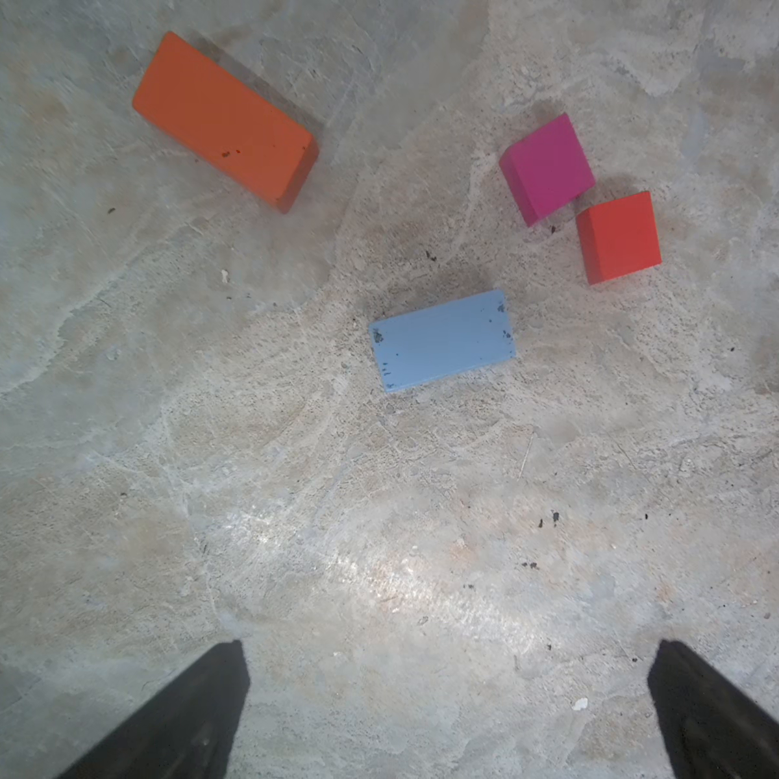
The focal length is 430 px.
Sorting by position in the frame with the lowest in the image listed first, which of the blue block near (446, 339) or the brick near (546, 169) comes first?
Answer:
the blue block
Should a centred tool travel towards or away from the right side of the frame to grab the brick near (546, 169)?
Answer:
towards
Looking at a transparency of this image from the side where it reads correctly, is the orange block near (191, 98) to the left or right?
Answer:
left
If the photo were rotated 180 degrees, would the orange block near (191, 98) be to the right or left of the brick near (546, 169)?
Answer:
right
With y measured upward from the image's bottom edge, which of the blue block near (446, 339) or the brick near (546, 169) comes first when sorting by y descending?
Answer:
the brick
